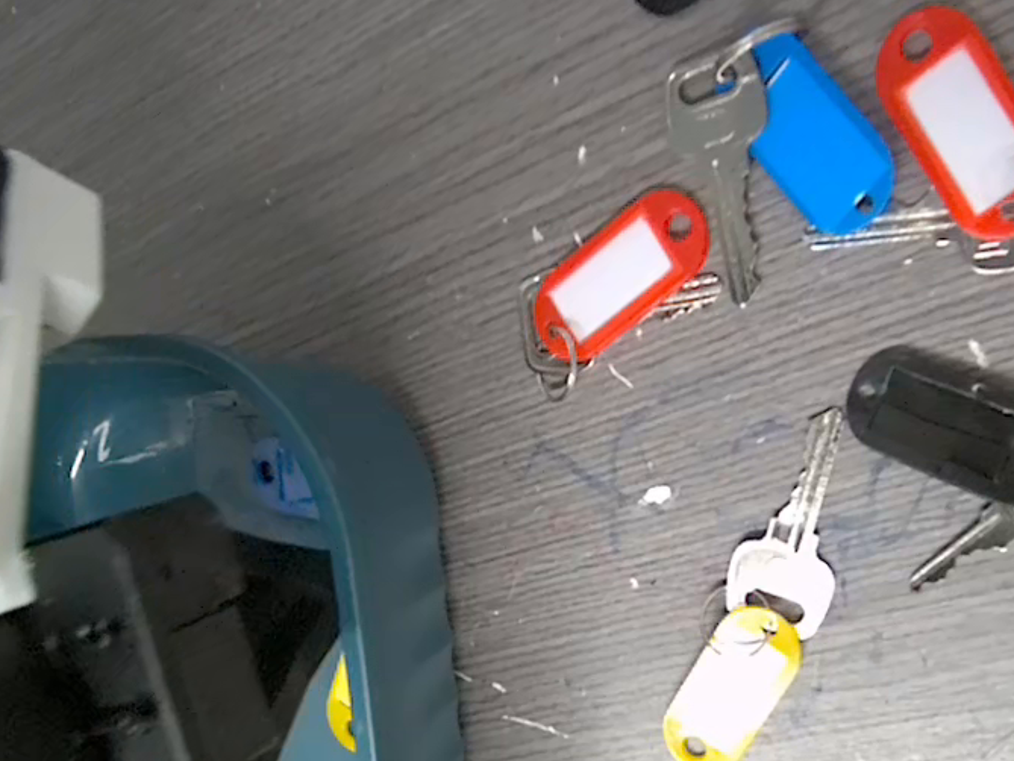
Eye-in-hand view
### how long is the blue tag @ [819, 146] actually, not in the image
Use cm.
3.7

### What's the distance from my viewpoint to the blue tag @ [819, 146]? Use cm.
22.5

